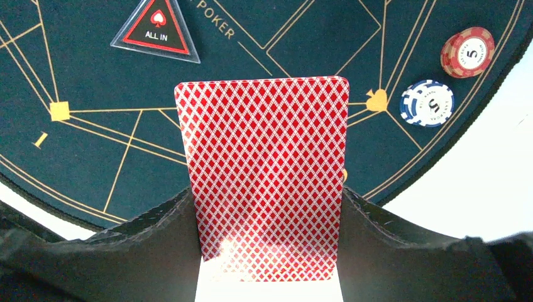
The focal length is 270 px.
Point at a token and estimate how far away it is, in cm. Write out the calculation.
Location: (471, 53)
Endpoints: (446, 64), (493, 41)
Span in the image = √((493 - 446)² + (64 - 41)²) = 52 px
True span ≈ 4.5 cm
Distance = focal length · true span / span in the image = 270 · 4.5 / 52 = 23.4 cm
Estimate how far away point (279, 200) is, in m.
0.113
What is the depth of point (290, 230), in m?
0.118
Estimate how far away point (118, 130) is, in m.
0.244
